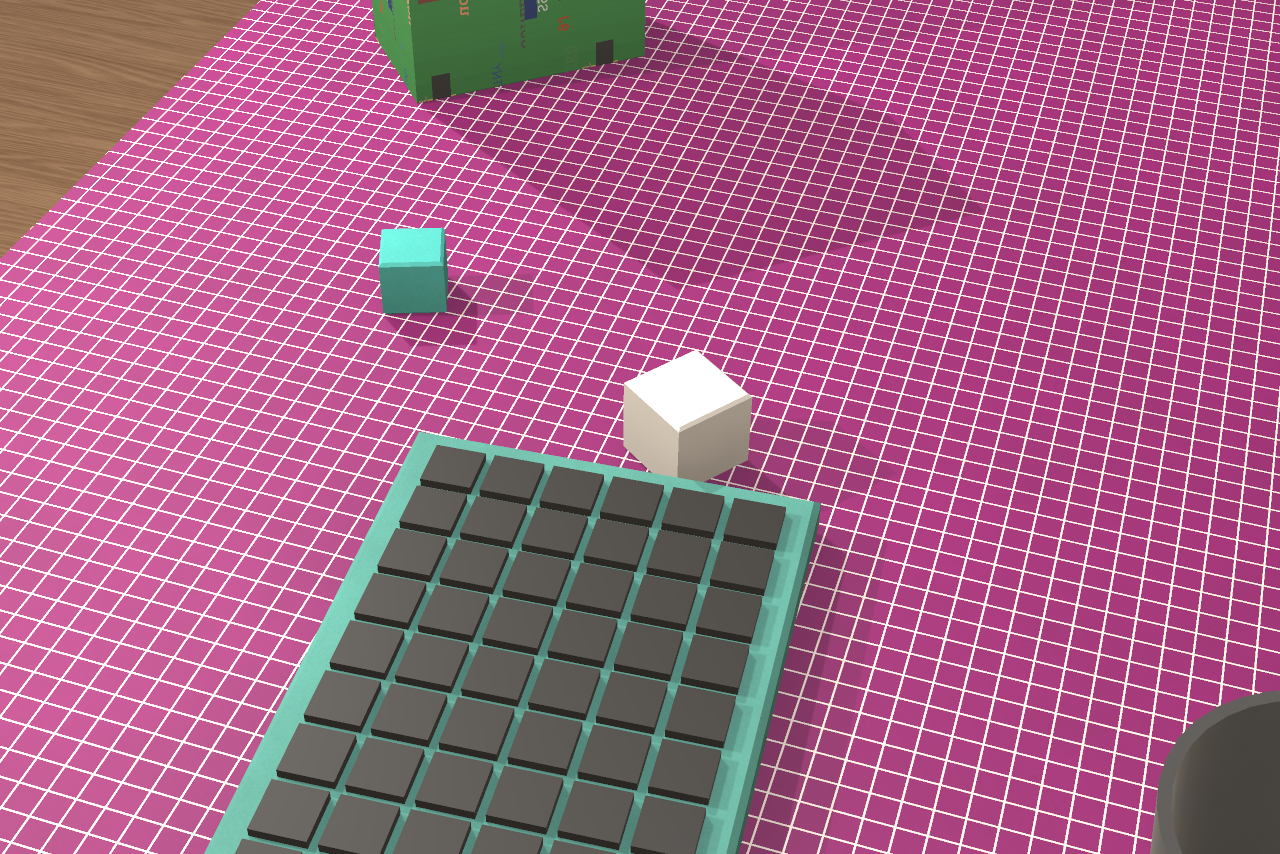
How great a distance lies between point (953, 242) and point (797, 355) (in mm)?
93

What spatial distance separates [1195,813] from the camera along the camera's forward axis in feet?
1.314

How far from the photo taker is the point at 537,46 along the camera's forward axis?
747mm

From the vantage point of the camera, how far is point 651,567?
0.521 meters

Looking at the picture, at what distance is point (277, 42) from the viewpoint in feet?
2.551

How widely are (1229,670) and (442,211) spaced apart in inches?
13.16

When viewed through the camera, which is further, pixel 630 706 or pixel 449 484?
pixel 449 484

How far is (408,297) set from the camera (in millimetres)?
630

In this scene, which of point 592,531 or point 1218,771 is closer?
point 1218,771

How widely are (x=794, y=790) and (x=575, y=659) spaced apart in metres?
0.070

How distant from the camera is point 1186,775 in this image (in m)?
0.386

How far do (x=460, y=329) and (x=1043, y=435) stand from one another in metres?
0.204

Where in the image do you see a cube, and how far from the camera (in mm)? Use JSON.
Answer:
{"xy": [687, 419], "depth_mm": 552}

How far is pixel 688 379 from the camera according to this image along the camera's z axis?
0.566m

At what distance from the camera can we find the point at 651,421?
1.840ft

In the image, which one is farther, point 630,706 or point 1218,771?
point 630,706

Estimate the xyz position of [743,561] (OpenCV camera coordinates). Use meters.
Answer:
(0.030, 0.039, 0.523)

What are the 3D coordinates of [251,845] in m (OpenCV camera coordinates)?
(-0.097, 0.105, 0.447)
